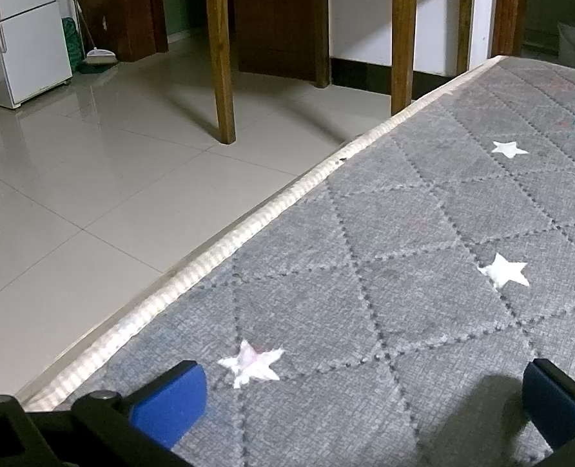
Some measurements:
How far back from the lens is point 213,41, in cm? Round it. about 168 cm
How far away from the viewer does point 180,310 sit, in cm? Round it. about 20 cm
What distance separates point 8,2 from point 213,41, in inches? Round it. about 75 in
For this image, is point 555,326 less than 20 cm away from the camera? yes
